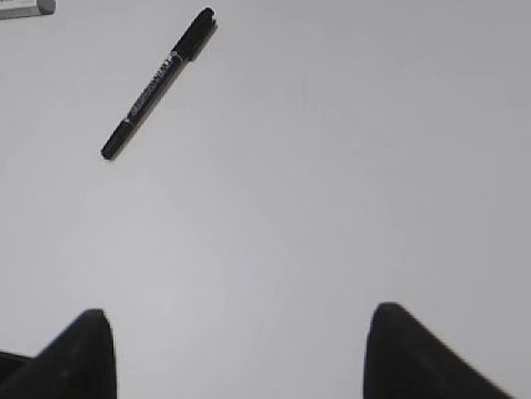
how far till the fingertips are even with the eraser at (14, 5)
Around 0.376 m to go.
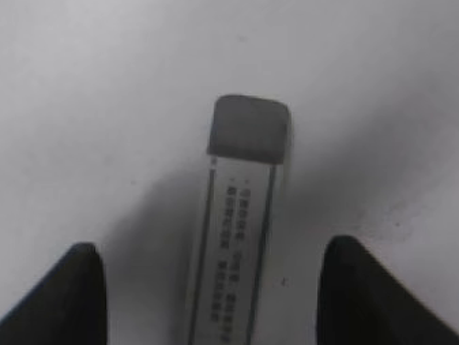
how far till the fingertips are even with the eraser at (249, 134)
Around 0.023 m to go.
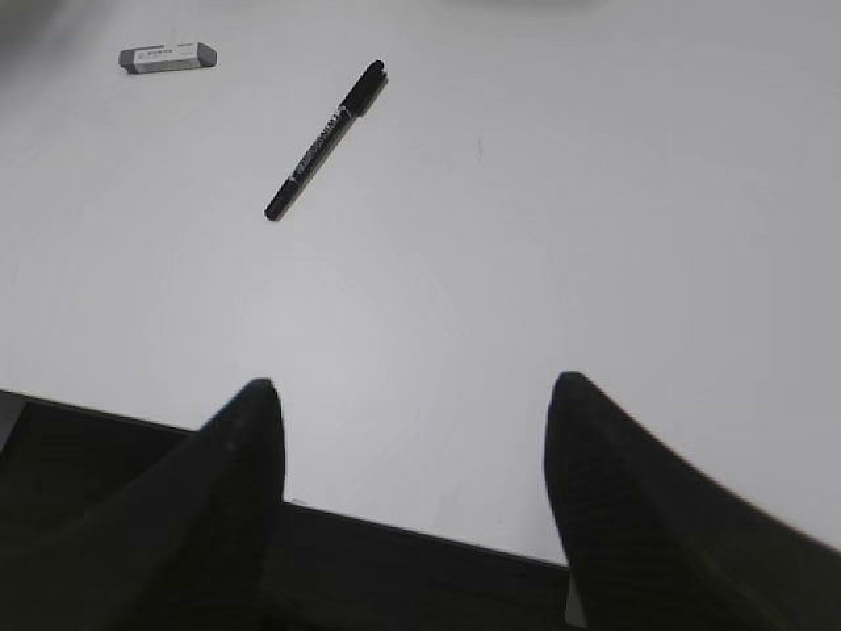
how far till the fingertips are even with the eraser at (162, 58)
Around 0.375 m to go.
